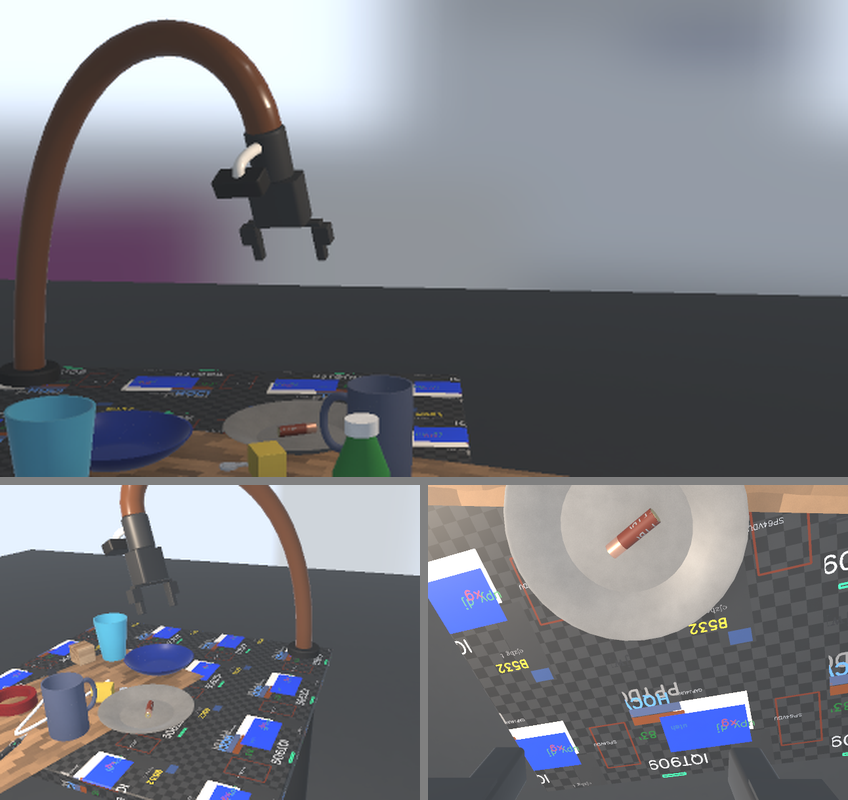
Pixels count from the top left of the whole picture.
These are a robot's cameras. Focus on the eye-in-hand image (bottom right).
need to line up on the plate, how much each way
Measure in cm. Just the number. Count right and down as positive.
0.4, -6.7
How much do I need to move up or down, in my own frame, to center the gripper on the battery (cm)? Just the number. Positive means down.
-10.0
Guess how far the plate is from the lens. Measure in cm. Just the number.
34.1
